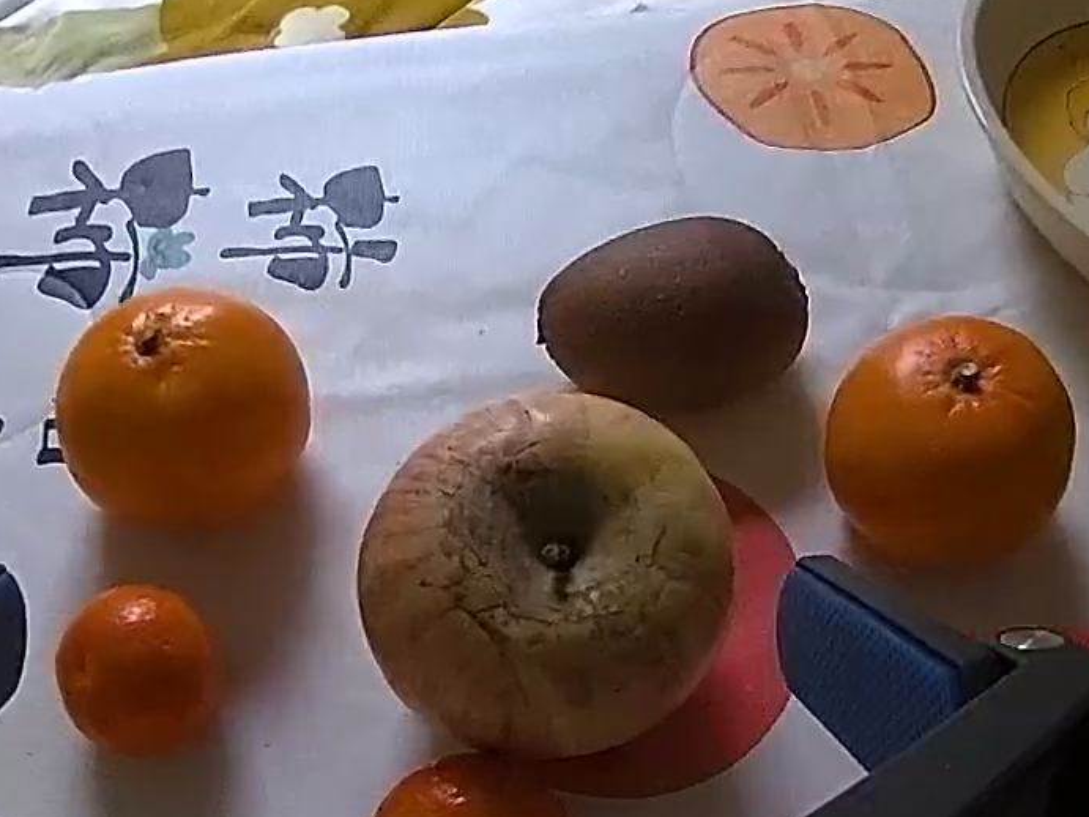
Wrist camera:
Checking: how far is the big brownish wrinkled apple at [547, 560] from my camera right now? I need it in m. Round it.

0.21 m

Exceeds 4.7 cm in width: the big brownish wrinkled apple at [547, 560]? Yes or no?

Yes

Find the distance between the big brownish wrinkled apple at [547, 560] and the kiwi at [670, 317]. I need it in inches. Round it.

3 in

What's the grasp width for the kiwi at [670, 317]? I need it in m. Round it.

0.06 m

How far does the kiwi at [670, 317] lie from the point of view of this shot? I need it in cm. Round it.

27 cm

